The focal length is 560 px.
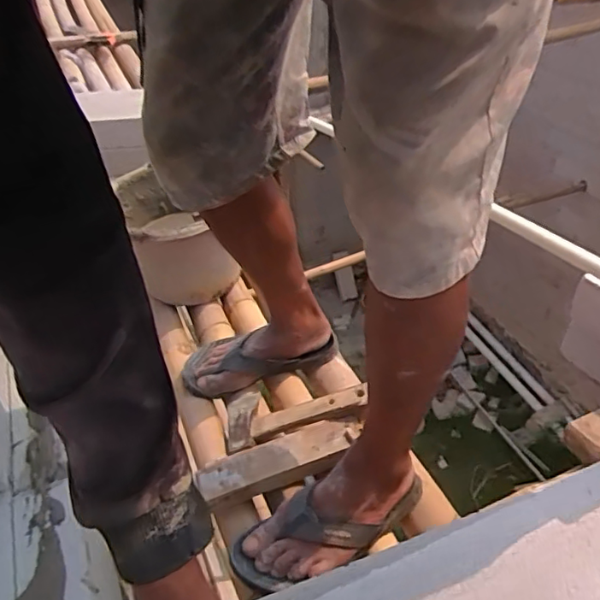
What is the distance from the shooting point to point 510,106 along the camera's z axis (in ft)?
1.402

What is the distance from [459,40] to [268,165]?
274 mm

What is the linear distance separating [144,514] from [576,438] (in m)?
0.543

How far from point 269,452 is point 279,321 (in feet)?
0.607

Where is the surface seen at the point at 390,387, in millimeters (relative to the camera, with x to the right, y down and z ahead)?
(91, 89, 563)

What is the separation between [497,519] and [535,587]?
5.3 centimetres

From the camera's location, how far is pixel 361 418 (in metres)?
0.764

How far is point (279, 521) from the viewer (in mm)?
672

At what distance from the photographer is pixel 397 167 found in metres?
0.396

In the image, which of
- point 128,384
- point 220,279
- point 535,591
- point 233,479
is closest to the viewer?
point 128,384

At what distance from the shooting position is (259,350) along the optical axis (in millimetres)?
865

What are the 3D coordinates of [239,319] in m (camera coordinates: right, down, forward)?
(-0.113, 0.036, 1.040)

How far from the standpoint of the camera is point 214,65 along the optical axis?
496 mm

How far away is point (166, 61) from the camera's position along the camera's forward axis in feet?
1.605

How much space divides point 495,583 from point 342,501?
26.1 centimetres

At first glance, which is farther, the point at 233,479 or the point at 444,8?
the point at 233,479

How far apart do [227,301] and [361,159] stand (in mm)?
683

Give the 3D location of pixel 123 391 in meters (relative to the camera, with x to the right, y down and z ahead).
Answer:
(-0.107, 0.055, 0.336)

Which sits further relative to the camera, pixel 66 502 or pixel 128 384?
pixel 66 502

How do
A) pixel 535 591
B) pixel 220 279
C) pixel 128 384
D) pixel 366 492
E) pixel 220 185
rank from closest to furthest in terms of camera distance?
1. pixel 128 384
2. pixel 535 591
3. pixel 220 185
4. pixel 366 492
5. pixel 220 279

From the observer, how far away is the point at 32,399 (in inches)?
12.90

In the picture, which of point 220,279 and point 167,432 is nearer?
point 167,432

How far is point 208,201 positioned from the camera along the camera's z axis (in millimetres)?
601
